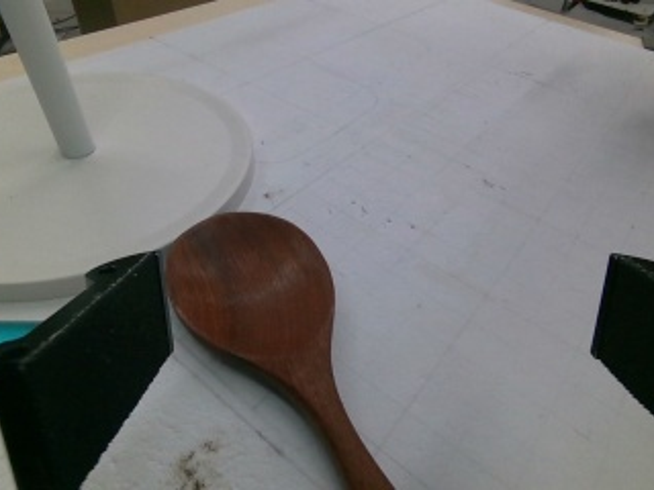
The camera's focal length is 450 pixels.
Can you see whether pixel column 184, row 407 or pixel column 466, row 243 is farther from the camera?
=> pixel column 466, row 243
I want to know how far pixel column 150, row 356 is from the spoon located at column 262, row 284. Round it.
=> 12 centimeters
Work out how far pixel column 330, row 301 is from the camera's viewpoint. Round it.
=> 20 centimeters
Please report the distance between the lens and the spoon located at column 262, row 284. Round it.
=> 21 centimeters
